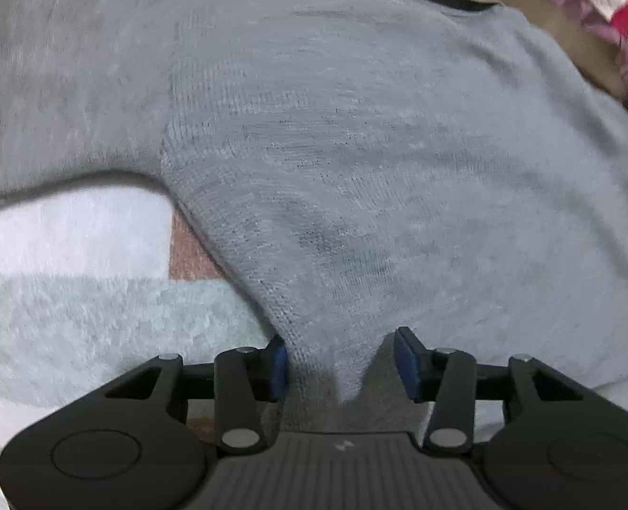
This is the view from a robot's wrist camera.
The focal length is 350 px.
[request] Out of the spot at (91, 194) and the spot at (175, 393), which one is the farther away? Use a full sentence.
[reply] As for the spot at (91, 194) and the spot at (175, 393), the farther away is the spot at (91, 194).
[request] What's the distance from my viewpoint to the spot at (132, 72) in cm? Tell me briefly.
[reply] The scene depth at the spot at (132, 72) is 16.5 cm.
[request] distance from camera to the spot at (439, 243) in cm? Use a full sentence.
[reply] In camera coordinates, the spot at (439, 243) has a depth of 17.1 cm.
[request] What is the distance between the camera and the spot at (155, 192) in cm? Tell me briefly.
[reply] The spot at (155, 192) sits 15.5 cm from the camera.
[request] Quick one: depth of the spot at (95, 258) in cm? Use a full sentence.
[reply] The distance from the camera to the spot at (95, 258) is 13.8 cm.
